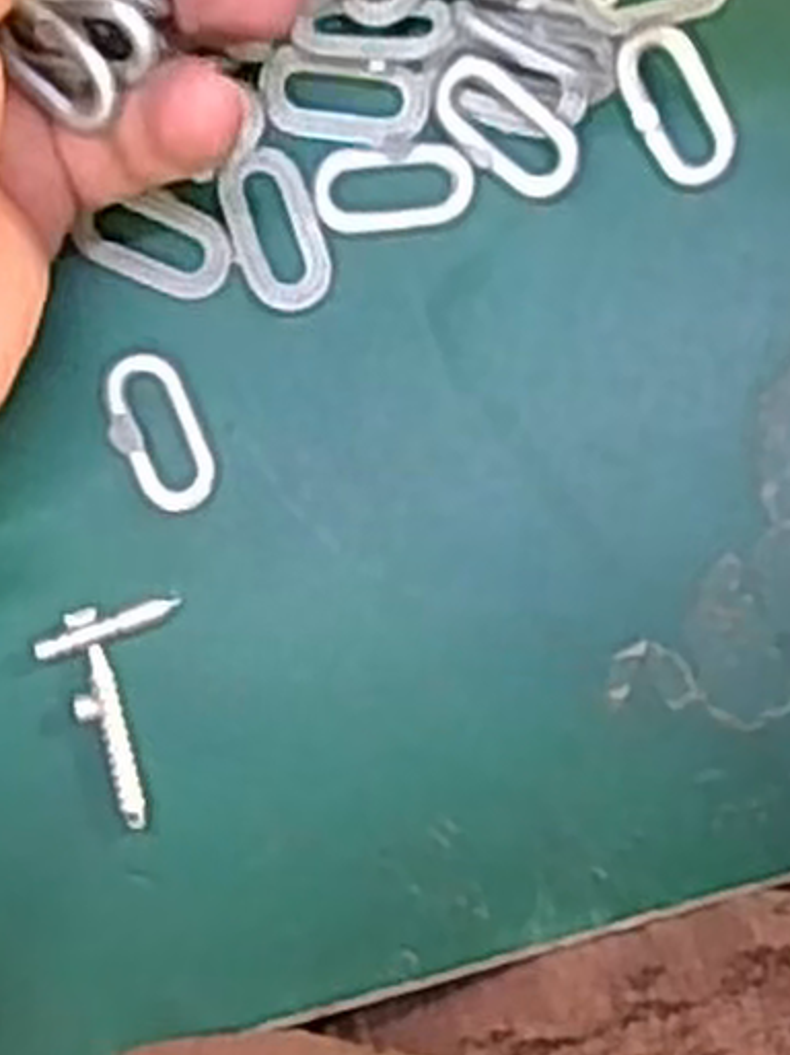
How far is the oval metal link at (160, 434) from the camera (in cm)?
27.0
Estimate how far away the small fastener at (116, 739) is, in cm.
27.5
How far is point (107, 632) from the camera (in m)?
0.270
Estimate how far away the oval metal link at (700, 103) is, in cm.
26.8
